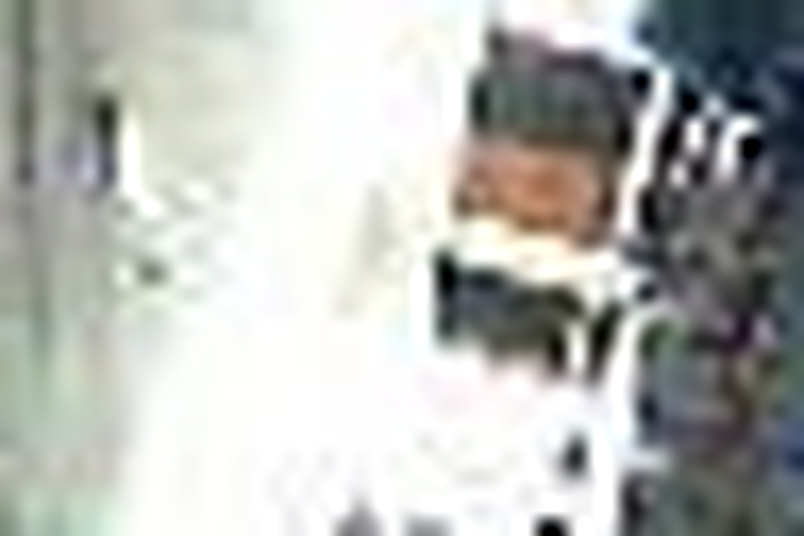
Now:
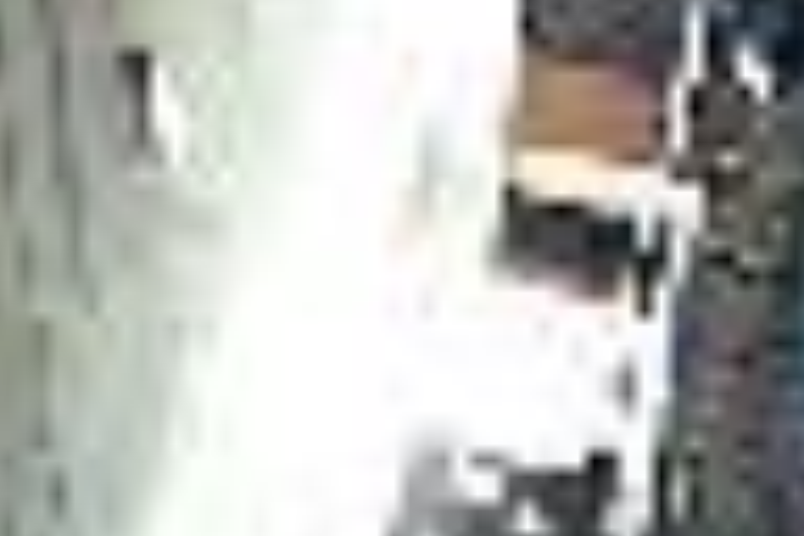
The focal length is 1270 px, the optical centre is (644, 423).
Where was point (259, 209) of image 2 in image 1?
[209, 266]
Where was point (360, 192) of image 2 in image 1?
[307, 255]
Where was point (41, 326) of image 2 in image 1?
out of view
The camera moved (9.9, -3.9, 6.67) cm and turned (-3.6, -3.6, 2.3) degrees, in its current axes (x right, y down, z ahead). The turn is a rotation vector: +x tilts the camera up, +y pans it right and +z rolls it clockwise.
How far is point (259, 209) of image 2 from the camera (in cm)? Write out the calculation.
In image 1: (209, 266)
Lens distortion: too large to triangulate
Depth by eye ≈ 599.2 cm
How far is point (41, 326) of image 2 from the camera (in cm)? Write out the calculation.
In image 1: out of view, so can't triangulate
Depth by eye ≈ 428.7 cm
